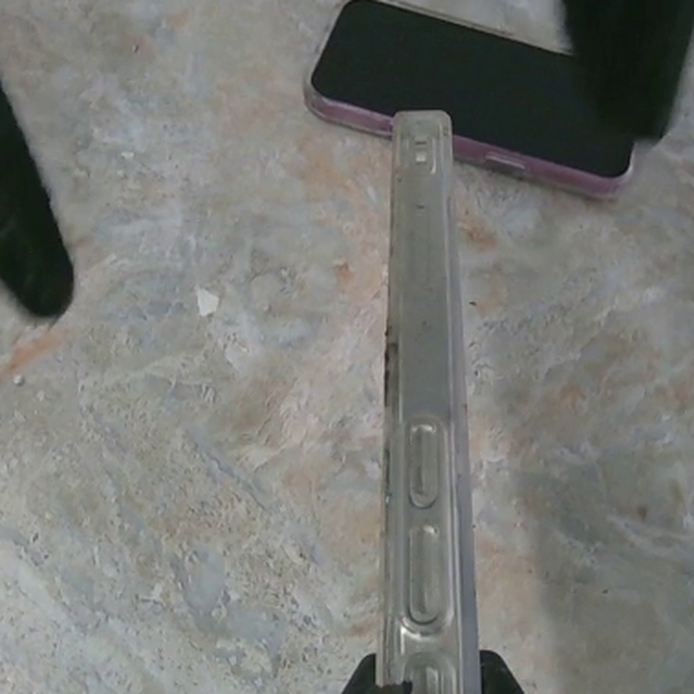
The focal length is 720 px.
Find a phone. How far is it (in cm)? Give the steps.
Location: (392, 57)
Opposite edges: (321, 48), (633, 144)
Apparent span = √((633 - 321)² + (144 - 48)²) = 326 px
True span ≈ 14.7 cm
Distance from the camera = focal length × true span / apparent span = 720 × 14.7 / 326 = 32.5 cm
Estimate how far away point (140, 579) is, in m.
0.241
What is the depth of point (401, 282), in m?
0.105
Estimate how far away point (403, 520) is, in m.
0.082
